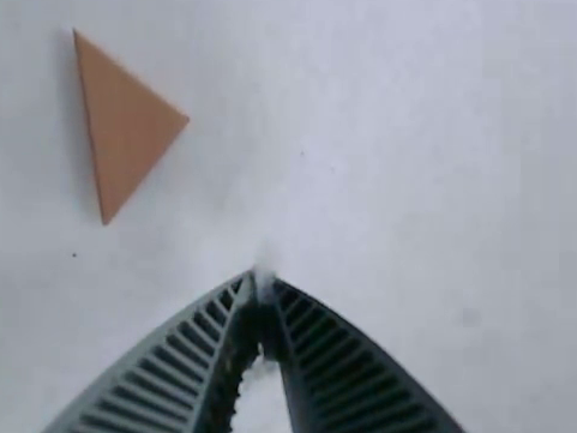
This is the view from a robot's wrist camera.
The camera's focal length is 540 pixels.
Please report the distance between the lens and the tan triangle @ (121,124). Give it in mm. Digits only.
132

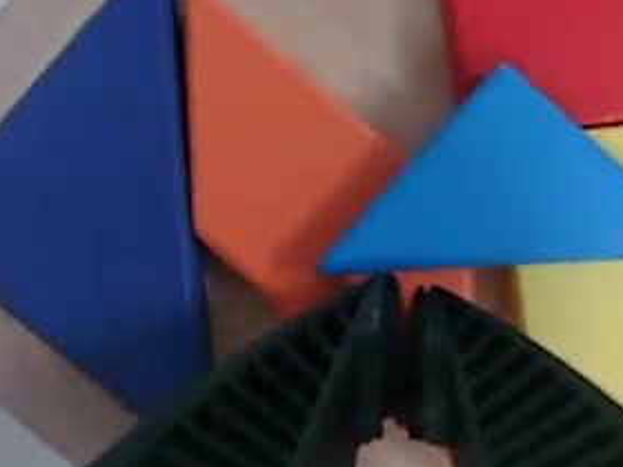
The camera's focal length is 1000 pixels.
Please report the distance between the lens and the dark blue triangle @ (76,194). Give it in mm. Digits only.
133

